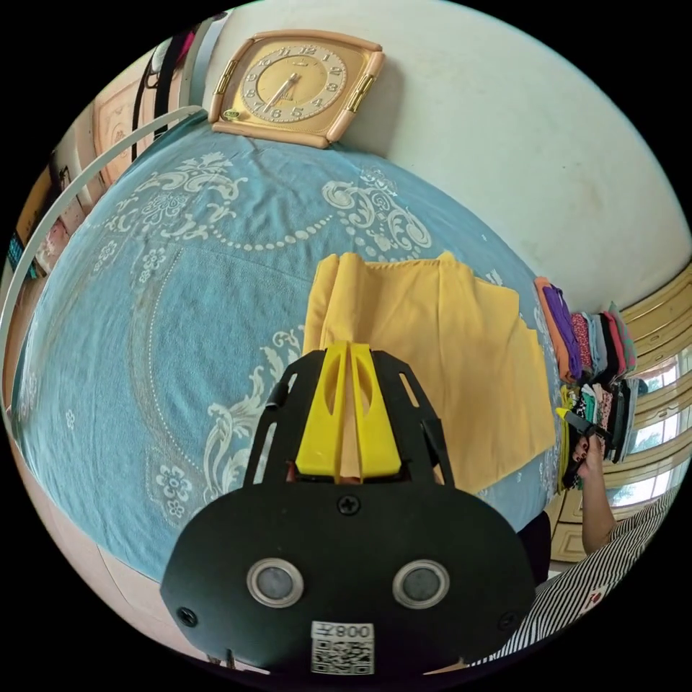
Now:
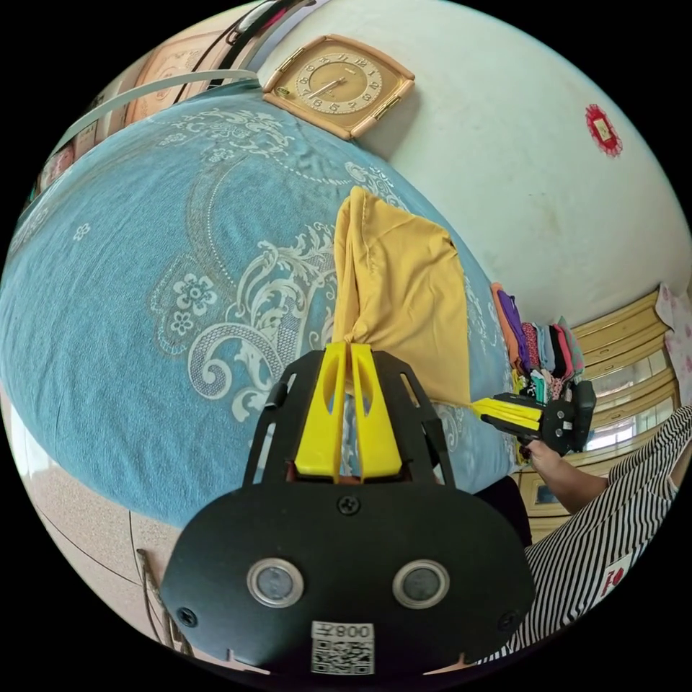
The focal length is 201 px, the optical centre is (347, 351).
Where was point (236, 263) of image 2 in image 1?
[194, 445]
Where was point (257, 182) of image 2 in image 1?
[194, 296]
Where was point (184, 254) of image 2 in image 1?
[149, 445]
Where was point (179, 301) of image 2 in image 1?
[165, 492]
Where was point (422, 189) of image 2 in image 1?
[436, 182]
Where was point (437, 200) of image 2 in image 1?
[457, 190]
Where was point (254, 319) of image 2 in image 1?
hidden
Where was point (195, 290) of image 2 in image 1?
[173, 481]
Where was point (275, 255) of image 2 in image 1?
[229, 421]
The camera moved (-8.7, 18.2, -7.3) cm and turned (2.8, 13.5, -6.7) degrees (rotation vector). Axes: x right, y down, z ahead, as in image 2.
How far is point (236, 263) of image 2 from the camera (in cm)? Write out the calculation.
Match in image 1: (194, 445)
Lens distortion: too large to triangulate
Depth ≈ 18.9 cm
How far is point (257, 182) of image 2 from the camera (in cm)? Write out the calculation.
Match in image 1: (194, 296)
Lens distortion: too large to triangulate
Depth ≈ 23.3 cm
